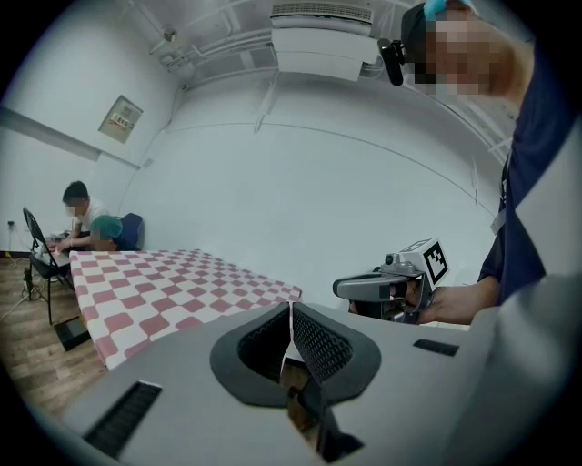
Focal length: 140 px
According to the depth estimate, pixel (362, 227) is 98.8 cm from the camera.
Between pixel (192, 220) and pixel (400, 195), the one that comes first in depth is pixel (400, 195).
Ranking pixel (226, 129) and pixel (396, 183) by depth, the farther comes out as pixel (226, 129).
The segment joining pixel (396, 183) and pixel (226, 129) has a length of 179.1 cm.
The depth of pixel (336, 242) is 100.9 cm.
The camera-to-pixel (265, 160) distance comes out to 113.3 cm.
